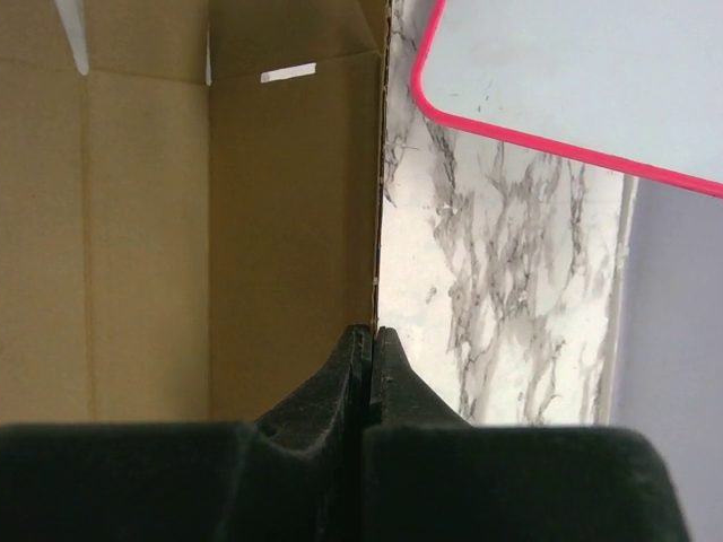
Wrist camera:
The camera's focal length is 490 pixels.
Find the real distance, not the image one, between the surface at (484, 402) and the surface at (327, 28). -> 12.1 inches.
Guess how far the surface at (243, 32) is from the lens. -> 8.5 inches.
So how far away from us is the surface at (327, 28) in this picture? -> 7.2 inches.
